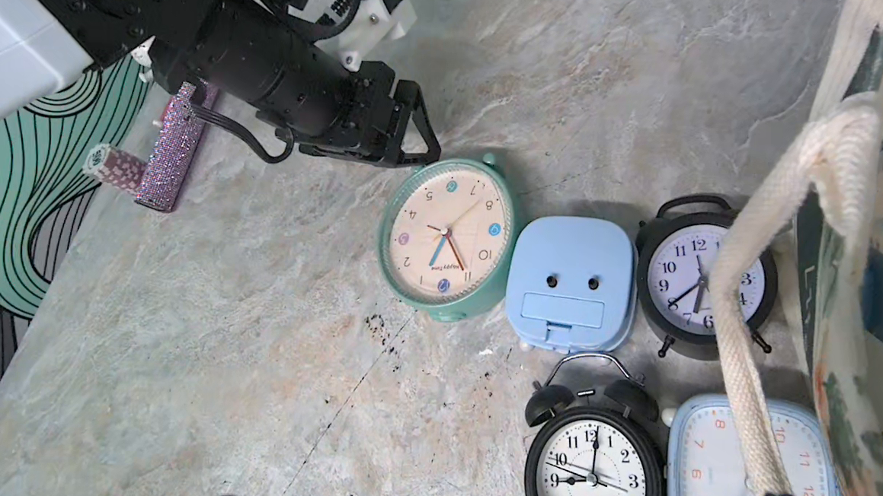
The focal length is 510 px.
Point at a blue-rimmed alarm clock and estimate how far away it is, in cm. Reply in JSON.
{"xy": [567, 300], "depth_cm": 35.8}
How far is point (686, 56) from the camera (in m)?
0.441
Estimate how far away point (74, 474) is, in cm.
49.1
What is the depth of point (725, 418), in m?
0.310
